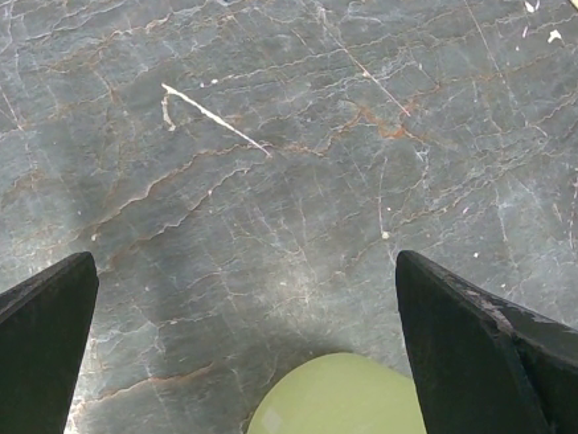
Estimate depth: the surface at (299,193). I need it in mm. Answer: approximately 286 mm
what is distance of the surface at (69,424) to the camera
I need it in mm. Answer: approximately 247 mm
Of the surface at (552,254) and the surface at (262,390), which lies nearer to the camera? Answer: the surface at (262,390)
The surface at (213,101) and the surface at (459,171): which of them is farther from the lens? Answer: the surface at (459,171)
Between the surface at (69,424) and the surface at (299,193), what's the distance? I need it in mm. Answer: approximately 165 mm
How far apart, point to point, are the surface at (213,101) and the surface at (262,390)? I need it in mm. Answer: approximately 156 mm
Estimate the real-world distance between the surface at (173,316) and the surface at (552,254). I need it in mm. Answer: approximately 235 mm
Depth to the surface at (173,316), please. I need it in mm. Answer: approximately 263 mm
